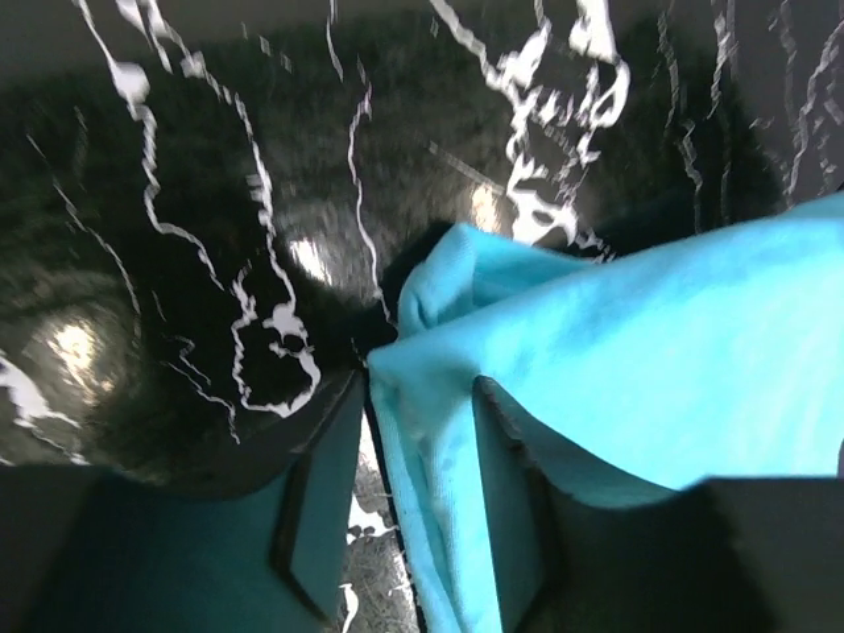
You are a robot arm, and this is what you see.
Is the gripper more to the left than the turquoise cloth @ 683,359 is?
Yes
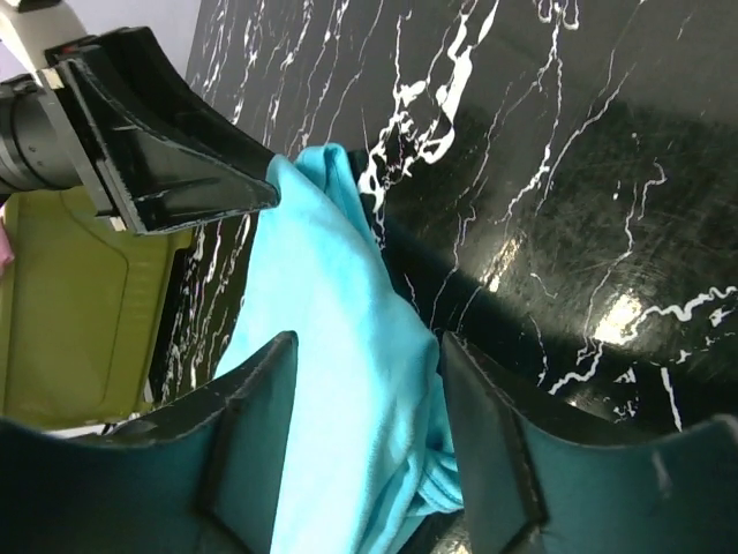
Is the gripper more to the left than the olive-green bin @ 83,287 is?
No
